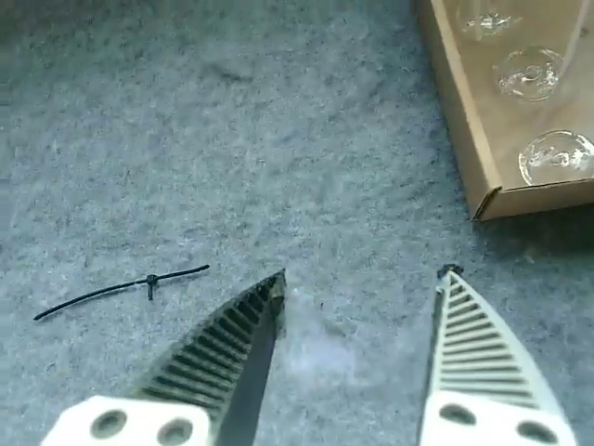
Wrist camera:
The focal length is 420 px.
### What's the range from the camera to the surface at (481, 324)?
I'd say 4.0 in.

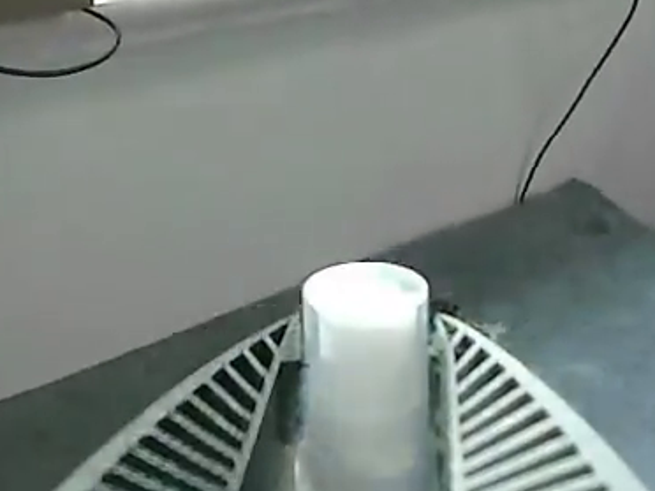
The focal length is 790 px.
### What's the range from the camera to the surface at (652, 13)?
I'd say 28.6 in.

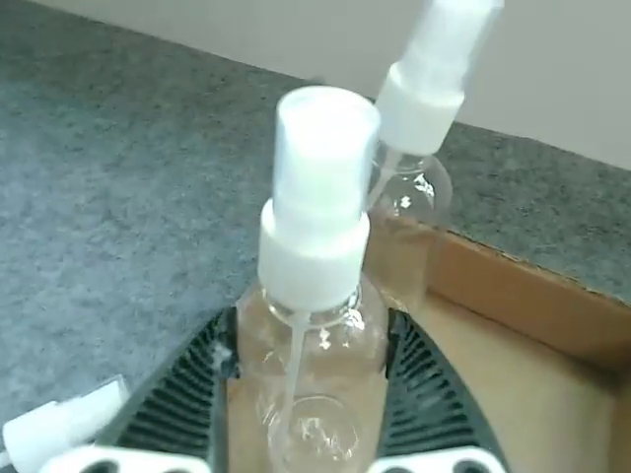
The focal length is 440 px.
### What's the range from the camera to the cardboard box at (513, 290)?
I'd say 7.7 in.

